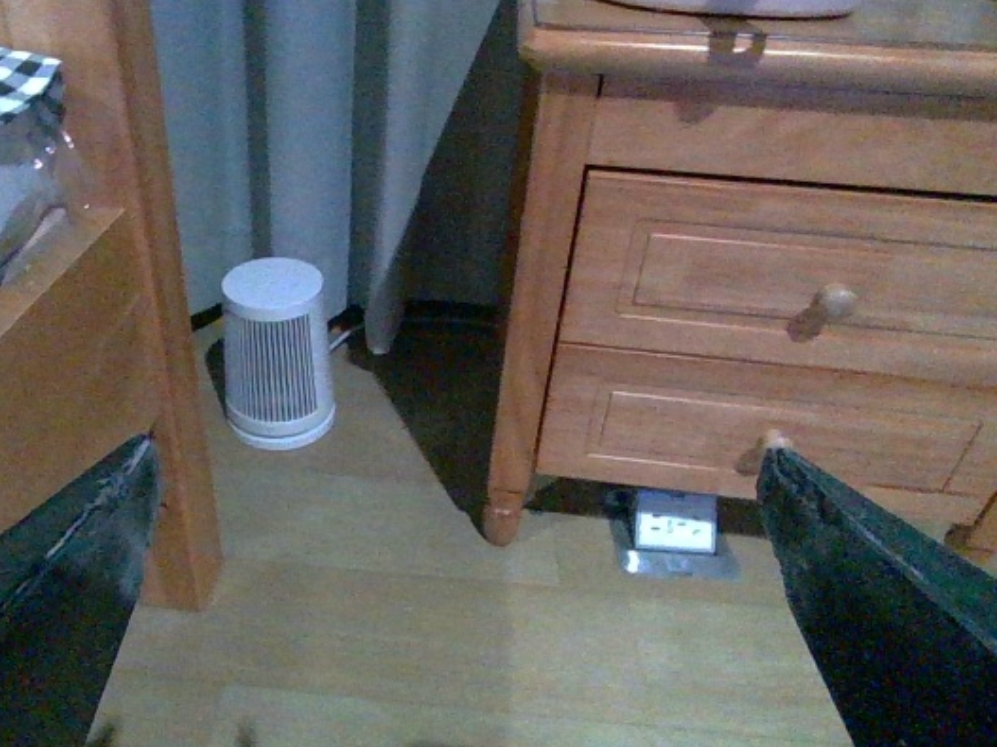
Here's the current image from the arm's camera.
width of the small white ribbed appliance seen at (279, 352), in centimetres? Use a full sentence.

To grasp the small white ribbed appliance seen at (279, 352), the gripper must open about 11.8 cm.

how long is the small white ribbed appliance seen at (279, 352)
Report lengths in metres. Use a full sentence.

Measured along its longest side, the small white ribbed appliance seen at (279, 352) is about 0.220 m.

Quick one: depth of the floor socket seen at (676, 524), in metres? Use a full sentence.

The distance between the lens and the floor socket seen at (676, 524) is 0.735 m.

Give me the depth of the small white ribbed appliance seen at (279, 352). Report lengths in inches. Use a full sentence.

The small white ribbed appliance seen at (279, 352) lies at roughly 32.2 in from the camera.

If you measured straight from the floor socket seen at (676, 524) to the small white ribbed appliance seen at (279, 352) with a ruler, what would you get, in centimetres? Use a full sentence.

The floor socket seen at (676, 524) and the small white ribbed appliance seen at (279, 352) sit about 44.0 cm from each other.

